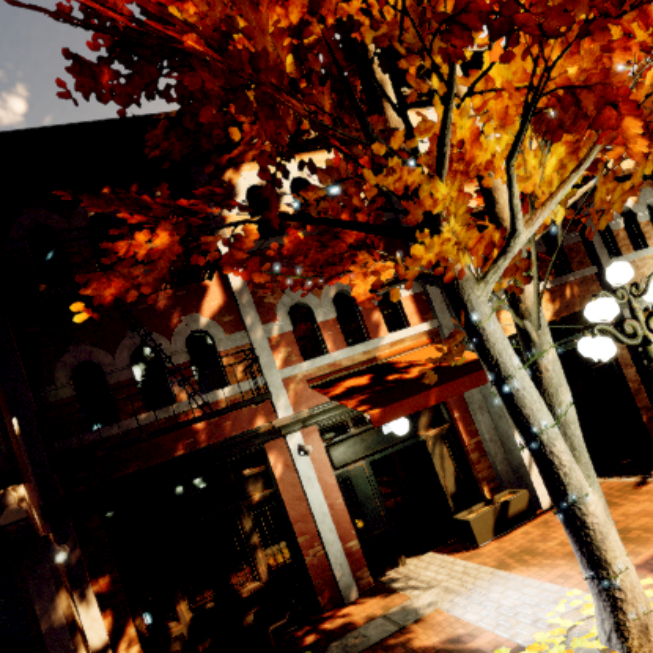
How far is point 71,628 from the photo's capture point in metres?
6.07

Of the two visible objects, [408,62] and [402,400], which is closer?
[408,62]

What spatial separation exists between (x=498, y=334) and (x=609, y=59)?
93.1 inches

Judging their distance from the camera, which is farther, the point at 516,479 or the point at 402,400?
the point at 516,479

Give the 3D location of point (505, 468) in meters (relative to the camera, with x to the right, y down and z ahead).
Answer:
(3.63, 2.94, 10.35)

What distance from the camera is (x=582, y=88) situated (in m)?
3.80

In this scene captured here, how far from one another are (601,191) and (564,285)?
6.75 metres

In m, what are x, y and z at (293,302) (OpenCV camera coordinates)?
(-0.67, -0.41, 9.76)

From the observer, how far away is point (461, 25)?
3563 mm

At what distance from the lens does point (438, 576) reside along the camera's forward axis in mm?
8263

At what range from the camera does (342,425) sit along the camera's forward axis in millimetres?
9663

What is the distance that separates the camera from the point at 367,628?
722 centimetres

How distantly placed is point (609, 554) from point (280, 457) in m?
5.29

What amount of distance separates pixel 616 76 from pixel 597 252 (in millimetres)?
9516

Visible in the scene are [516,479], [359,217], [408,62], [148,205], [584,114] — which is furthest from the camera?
[516,479]

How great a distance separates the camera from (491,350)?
5.16m

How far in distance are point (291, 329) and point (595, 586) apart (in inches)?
244

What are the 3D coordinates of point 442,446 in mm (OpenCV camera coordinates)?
(2357, 2502, 10335)

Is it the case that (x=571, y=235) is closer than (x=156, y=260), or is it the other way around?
(x=156, y=260)

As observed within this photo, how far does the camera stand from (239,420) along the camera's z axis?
8777 millimetres

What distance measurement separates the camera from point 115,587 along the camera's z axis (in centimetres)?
733

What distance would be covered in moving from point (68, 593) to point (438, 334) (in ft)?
26.6

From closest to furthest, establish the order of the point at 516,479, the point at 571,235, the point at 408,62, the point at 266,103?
the point at 266,103, the point at 408,62, the point at 516,479, the point at 571,235
